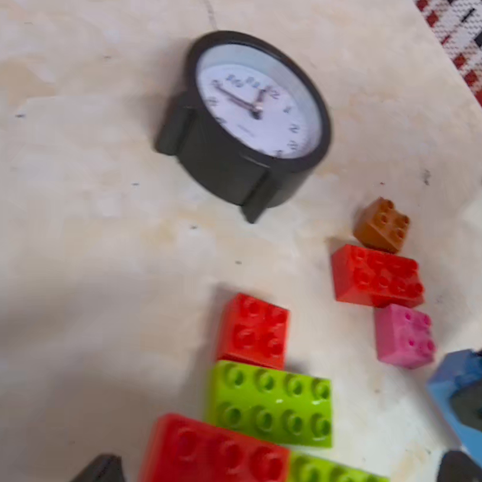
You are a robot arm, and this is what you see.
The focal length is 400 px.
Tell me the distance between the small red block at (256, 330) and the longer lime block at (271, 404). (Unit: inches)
About 1.3 inches, straight-line.
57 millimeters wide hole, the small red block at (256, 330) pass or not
yes
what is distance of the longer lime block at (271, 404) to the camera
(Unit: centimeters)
It's about 19.2 centimeters away.
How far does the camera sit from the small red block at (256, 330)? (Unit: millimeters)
That's 204 millimeters.
